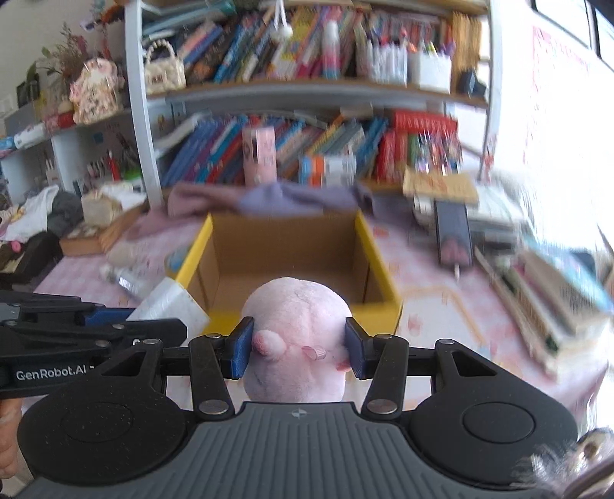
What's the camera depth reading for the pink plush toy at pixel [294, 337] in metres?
0.117 m
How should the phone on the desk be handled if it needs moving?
Grip it gently by its edges and avoid pressing on or scratching the screen.
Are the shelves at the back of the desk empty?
No, they're full.
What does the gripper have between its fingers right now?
It has a round, pale pink plush between its black fingers.
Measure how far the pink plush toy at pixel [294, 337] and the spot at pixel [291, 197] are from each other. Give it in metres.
0.585 m
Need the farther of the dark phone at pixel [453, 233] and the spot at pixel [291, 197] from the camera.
the spot at pixel [291, 197]
